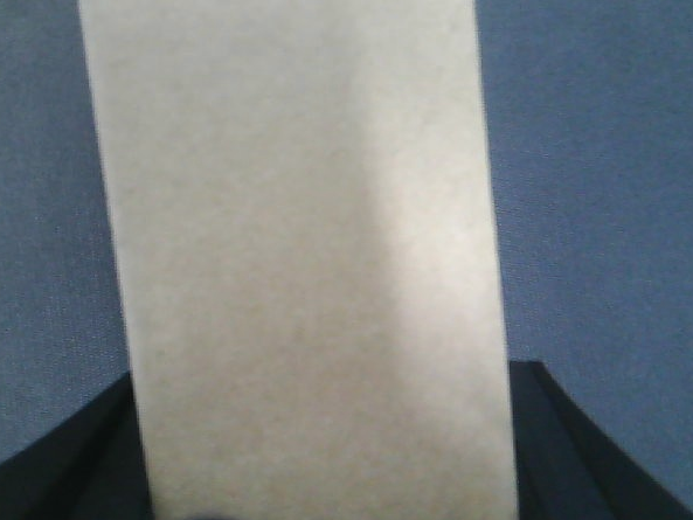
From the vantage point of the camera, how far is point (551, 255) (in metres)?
0.287

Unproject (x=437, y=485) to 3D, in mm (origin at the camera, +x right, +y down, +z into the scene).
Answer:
(12, 29, 78)

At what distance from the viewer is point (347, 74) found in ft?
0.240

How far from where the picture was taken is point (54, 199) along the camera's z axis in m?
0.271

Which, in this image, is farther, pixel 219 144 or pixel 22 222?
pixel 22 222

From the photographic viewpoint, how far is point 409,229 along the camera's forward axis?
7.5cm

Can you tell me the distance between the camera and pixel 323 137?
2.91 inches

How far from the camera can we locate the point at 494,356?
7.8 cm

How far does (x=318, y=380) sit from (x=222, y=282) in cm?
1.8

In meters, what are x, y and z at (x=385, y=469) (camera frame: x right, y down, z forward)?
(0.005, 0.027, 0.077)

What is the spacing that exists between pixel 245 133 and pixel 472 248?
0.108 feet

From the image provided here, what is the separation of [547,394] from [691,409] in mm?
244

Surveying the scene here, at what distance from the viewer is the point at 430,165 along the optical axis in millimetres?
75

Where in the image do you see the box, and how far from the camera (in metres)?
[302, 274], 0.075 metres

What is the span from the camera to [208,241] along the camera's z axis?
75mm

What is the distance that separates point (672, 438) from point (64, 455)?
29.6 cm
